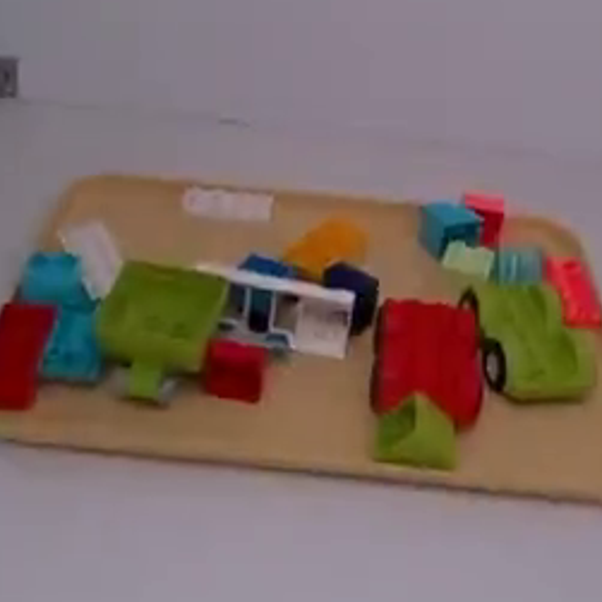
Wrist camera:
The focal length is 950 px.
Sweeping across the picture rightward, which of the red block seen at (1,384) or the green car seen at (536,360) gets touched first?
the red block
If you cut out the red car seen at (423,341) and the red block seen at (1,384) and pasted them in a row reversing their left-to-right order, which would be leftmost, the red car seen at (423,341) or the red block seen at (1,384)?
the red car
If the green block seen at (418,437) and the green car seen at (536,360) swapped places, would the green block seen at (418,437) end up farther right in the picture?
yes
